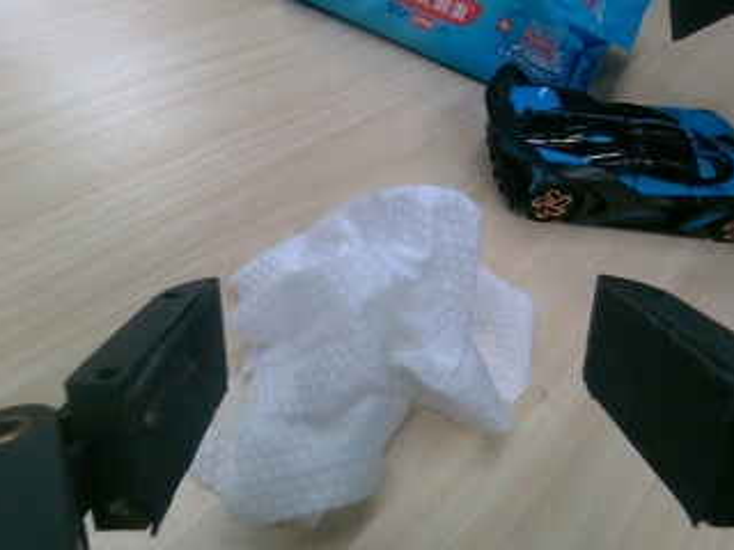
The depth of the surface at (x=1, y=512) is 4.8 cm.
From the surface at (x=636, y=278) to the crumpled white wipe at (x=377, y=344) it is 13.7 cm.
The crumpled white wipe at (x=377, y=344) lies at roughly 12.9 cm from the camera.
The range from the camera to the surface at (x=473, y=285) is 14.7 cm.
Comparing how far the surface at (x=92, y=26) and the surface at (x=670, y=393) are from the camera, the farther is the surface at (x=92, y=26).
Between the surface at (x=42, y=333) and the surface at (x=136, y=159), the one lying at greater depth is the surface at (x=136, y=159).
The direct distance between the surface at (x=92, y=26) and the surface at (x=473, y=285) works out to 23.9 cm.
